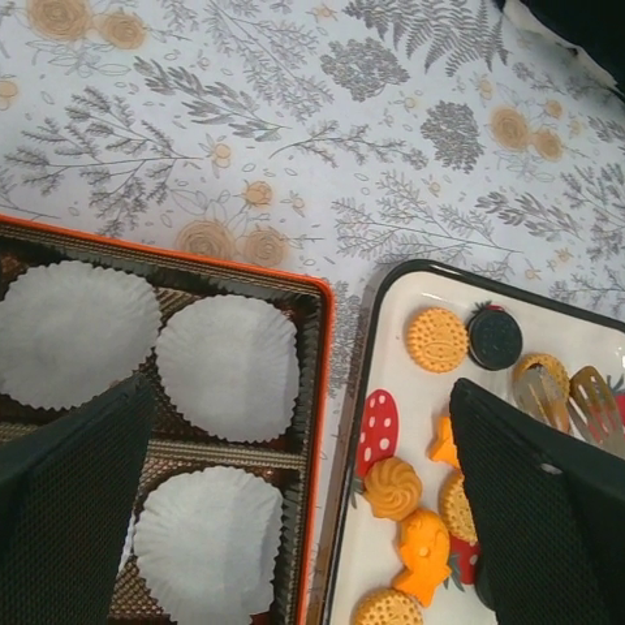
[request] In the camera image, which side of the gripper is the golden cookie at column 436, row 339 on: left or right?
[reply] right
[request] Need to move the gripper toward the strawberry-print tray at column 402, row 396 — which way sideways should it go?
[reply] right
